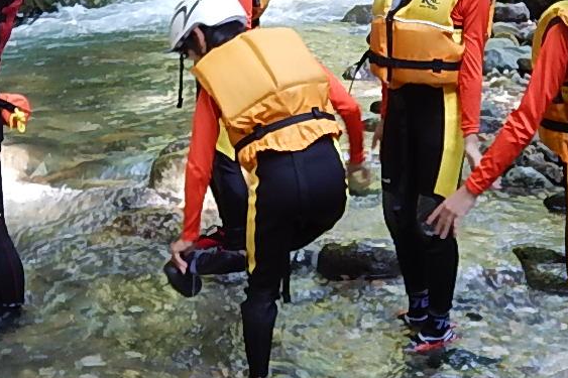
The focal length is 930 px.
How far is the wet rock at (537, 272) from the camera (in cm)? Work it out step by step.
Opposite edges: (516, 257), (566, 257)
Actual size ≈ 29.0 cm
Apparent size = 566 - 516 = 50 px
Depth = focal length × actual size / apparent size = 930 × 29.0 / 50 = 539.4 cm
